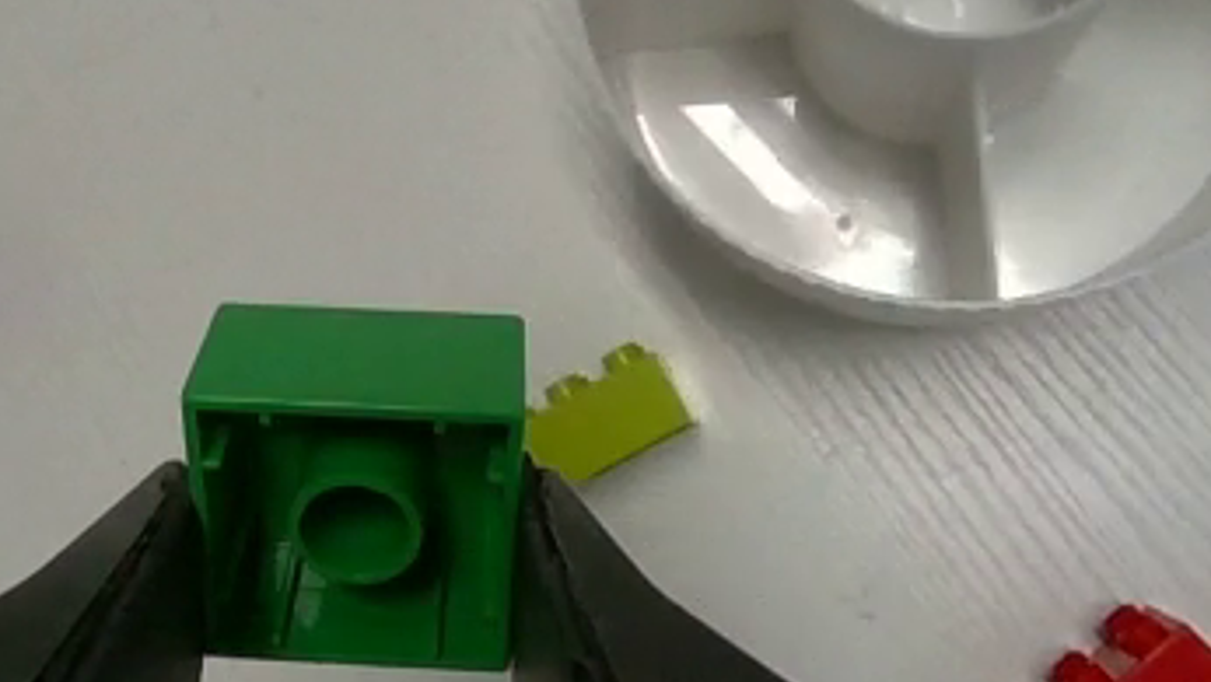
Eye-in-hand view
Q1. Suppose the arm on whichever side of the frame is closer handles the green brick at 355,431. Is that the left-side arm?
A1. Yes

Q2. If the green brick at 355,431 is the target, which direction of camera turn would worsen the aim, right or left?
A2. Right

